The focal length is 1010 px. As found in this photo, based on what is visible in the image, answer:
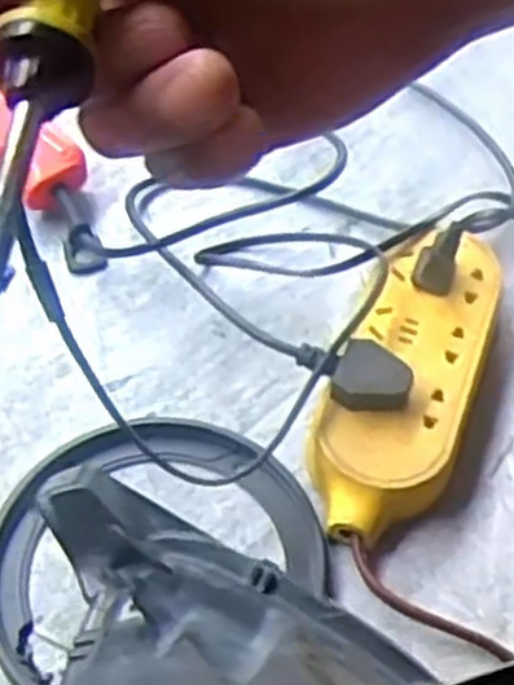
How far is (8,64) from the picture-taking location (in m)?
0.23

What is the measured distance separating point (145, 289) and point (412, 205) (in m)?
0.17

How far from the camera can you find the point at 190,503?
494 mm

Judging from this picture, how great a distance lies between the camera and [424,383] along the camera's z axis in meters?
0.50

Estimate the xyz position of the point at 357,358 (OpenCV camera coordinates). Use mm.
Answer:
(49, 8, 488)

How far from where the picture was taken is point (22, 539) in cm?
47.5

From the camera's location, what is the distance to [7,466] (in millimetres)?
505

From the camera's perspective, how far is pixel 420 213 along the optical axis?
0.62 m

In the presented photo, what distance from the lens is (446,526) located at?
0.49 metres

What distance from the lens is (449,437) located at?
486 millimetres

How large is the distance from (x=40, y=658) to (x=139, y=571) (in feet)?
0.38

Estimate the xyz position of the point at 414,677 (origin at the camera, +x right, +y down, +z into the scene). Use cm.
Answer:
(5.7, 12.1, 35.8)

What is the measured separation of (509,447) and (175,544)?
219mm

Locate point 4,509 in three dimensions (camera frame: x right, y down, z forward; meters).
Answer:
(-0.123, 0.081, 0.486)

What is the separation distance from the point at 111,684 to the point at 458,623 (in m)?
0.21

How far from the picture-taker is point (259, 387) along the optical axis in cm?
53.6

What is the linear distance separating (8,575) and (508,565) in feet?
0.79

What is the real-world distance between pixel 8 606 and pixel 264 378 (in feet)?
0.57
